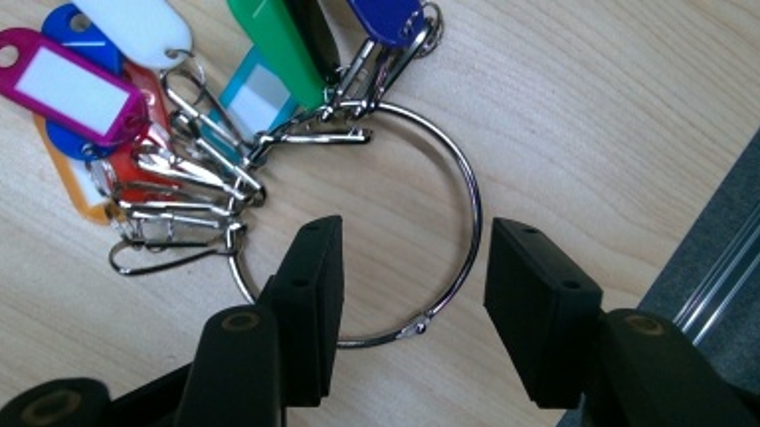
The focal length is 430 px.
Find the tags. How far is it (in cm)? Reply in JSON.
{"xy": [60, 84], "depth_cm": 12.5}
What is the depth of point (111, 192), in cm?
13.3
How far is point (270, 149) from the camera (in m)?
0.140
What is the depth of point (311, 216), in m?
0.151
